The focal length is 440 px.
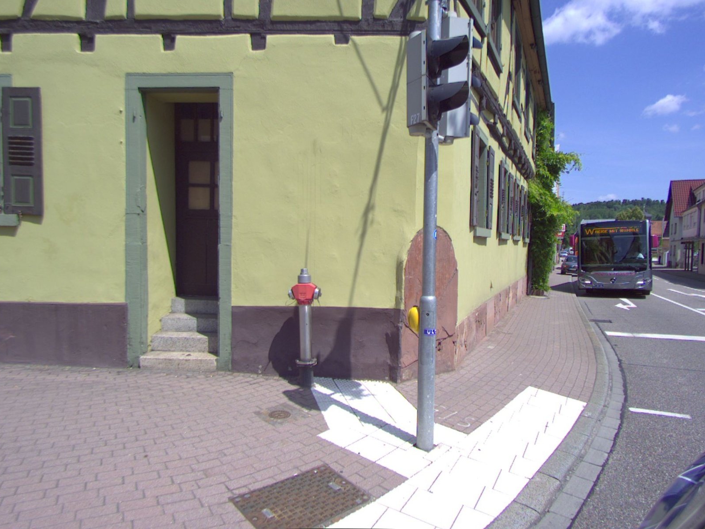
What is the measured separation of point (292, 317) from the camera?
492 centimetres

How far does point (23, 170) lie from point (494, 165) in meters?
6.99

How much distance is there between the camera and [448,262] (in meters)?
5.22

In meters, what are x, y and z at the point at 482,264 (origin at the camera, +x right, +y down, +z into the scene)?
(2.17, 0.00, 7.40)

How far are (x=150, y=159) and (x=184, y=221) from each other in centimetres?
103

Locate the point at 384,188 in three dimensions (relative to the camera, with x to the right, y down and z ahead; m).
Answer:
(0.36, -0.82, 4.90)

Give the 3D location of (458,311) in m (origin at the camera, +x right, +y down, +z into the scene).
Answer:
(1.35, 0.57, 5.61)

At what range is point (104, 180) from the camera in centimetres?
493

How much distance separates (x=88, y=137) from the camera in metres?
4.89

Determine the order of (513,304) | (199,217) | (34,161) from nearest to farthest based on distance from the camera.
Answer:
(34,161) → (199,217) → (513,304)

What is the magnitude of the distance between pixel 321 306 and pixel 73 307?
9.38ft

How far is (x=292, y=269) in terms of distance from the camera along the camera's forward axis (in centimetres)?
494

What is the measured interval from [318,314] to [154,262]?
2.17m

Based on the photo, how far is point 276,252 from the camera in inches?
194

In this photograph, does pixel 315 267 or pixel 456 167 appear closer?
pixel 315 267

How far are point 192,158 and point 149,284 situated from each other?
71.7 inches

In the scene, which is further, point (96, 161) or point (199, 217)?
point (199, 217)

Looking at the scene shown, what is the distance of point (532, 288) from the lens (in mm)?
16003

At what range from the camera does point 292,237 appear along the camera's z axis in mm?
4923

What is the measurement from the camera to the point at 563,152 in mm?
15422

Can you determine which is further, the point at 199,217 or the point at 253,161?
the point at 199,217

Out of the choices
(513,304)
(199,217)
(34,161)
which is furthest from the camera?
(513,304)

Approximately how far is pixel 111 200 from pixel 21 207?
1.03 m
